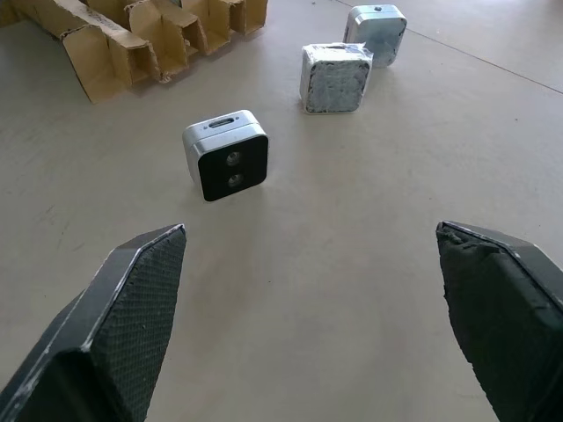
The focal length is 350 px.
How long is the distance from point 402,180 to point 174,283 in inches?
6.58

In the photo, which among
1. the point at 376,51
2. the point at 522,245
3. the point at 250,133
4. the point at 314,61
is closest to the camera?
the point at 522,245

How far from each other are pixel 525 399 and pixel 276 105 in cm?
22.5

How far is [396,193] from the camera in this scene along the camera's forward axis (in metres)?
0.210

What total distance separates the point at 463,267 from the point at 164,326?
0.074m

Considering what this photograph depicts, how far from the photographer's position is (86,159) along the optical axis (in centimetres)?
21.1

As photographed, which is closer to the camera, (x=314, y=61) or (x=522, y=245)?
(x=522, y=245)

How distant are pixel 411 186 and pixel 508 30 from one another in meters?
0.269

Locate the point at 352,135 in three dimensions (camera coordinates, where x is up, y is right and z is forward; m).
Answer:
(0.051, 0.051, 0.240)

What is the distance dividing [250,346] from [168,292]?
74 mm

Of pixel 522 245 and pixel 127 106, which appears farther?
pixel 127 106

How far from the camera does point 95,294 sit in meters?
0.063

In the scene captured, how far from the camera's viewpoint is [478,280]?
7.8cm

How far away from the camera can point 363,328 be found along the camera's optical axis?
0.153 m

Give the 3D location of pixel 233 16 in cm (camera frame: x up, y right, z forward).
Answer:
(15.9, -3.6, 28.5)

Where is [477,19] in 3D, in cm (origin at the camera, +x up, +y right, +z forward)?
(20.0, 21.1, 36.5)

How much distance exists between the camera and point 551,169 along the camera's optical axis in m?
0.231

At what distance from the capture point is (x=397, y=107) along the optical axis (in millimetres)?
262

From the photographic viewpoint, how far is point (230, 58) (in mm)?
284

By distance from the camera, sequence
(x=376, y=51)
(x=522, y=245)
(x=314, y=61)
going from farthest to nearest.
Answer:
(x=376, y=51)
(x=314, y=61)
(x=522, y=245)

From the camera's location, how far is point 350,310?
0.527 ft

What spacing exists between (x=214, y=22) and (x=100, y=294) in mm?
266

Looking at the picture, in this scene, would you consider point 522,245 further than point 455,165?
No
